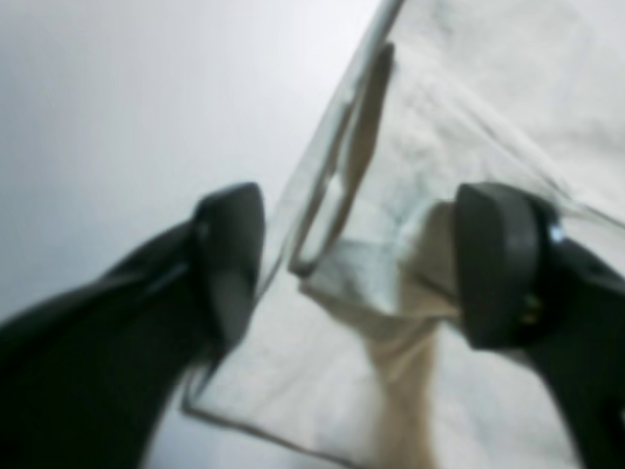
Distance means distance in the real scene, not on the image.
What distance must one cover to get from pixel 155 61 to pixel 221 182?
0.038 m

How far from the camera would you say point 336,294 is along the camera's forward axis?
0.116 meters

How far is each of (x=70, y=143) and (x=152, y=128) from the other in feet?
0.070

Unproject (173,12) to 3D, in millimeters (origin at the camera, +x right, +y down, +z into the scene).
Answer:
(-39, -63, 116)

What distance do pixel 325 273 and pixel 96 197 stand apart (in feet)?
0.220

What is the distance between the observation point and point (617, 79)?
0.137 meters

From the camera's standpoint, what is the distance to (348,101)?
12.4cm

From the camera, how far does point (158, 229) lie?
4.76 inches

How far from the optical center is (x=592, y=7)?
13.5 cm

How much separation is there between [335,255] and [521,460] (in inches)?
4.41

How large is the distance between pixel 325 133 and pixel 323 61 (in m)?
0.022

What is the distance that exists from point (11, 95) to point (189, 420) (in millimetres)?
104

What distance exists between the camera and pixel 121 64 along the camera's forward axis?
0.379 ft

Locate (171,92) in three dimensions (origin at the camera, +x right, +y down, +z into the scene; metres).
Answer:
(-0.039, -0.041, 0.118)

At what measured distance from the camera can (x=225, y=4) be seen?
0.385 feet

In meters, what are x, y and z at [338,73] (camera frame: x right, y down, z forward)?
(0.009, -0.051, 0.124)

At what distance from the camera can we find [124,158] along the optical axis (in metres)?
0.118

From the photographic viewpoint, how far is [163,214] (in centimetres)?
12.1
